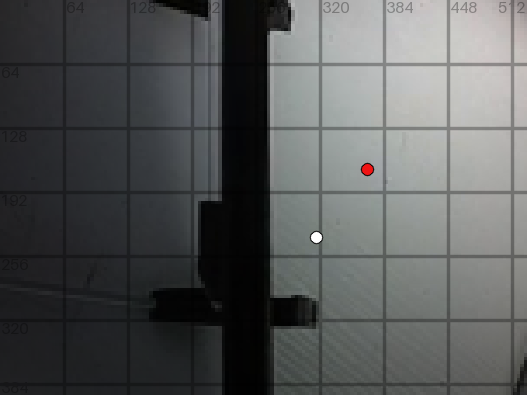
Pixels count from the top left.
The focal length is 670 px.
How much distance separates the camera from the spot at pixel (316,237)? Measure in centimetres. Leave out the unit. 33.3
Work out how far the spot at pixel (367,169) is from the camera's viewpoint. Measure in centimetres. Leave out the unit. 36.5
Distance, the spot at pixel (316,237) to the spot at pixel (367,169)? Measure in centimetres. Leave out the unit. 5.7
